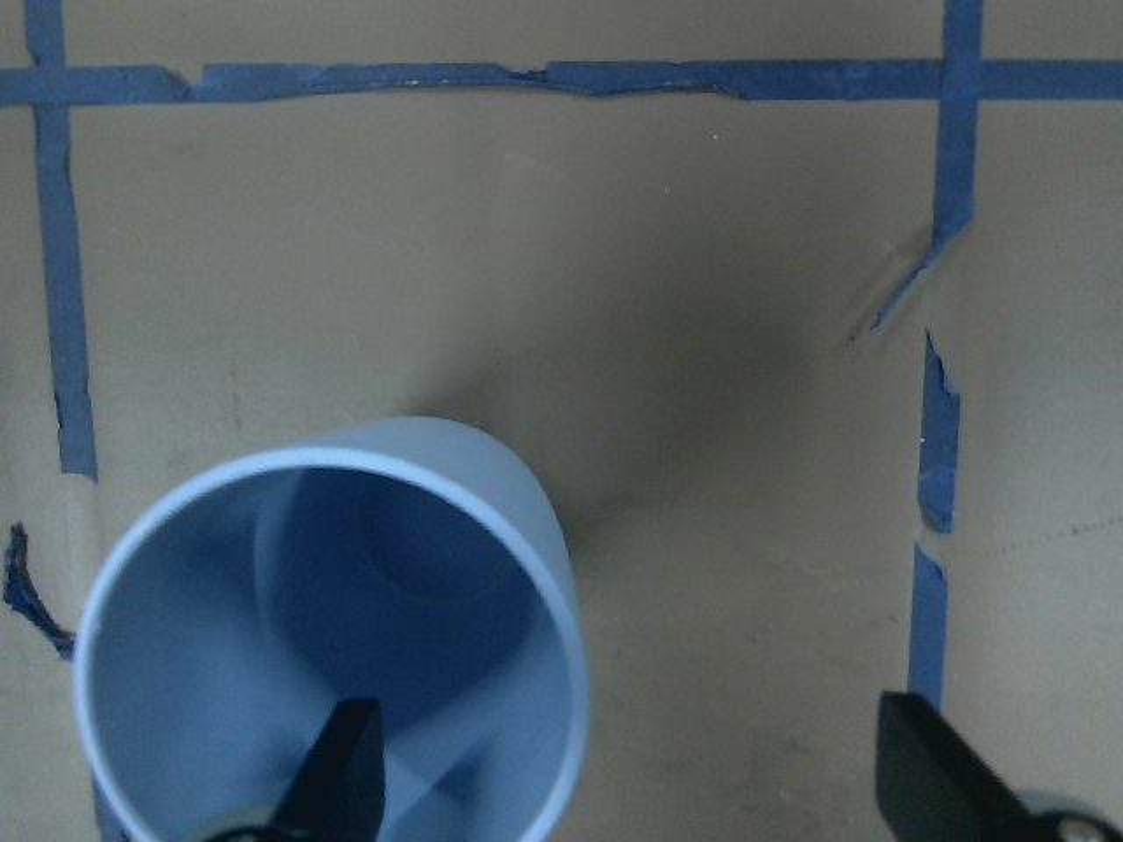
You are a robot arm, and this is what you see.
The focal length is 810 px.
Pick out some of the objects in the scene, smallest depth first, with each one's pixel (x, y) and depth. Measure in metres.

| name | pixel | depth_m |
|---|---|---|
| blue tape | [962, 78] | 0.206 |
| blue tape | [820, 79] | 0.206 |
| blue tape | [51, 44] | 0.208 |
| blue tape | [941, 400] | 0.218 |
| light blue plastic cup | [420, 567] | 0.225 |
| blue tape | [930, 590] | 0.225 |
| blue tape | [20, 593] | 0.230 |

